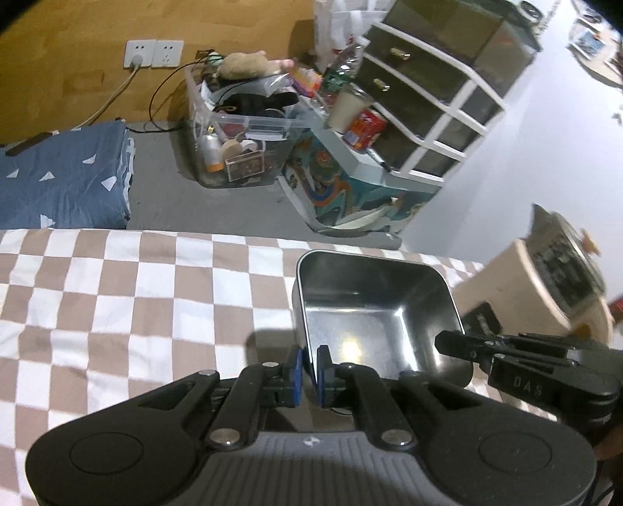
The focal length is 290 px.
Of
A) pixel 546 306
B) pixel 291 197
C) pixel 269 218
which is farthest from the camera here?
pixel 291 197

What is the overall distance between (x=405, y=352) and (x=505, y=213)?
0.562 meters

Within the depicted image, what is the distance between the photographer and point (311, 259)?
0.191 m

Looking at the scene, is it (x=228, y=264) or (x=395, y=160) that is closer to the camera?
(x=228, y=264)

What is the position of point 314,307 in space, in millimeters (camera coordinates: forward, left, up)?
(219, -2, -16)

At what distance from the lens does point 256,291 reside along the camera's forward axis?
291mm

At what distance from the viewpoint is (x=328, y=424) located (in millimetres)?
237

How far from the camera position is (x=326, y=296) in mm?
219

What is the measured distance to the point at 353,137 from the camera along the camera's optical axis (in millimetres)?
546

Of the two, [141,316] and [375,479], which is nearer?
[375,479]

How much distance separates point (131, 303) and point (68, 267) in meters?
0.085

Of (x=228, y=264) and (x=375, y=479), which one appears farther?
(x=228, y=264)

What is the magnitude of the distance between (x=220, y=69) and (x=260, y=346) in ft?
2.342

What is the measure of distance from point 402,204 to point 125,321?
678 mm

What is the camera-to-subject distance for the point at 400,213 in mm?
745

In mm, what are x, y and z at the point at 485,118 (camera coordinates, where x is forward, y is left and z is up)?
(504, -405, 390)

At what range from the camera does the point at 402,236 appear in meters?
0.853

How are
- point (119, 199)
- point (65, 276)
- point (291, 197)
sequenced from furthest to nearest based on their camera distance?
point (291, 197) > point (119, 199) > point (65, 276)

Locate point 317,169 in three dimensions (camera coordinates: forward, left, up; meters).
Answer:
(0.642, -0.015, 0.274)

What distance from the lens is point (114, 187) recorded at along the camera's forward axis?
0.441m

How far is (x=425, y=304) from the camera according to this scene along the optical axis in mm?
229

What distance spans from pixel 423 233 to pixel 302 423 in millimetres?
703

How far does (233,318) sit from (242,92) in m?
0.601
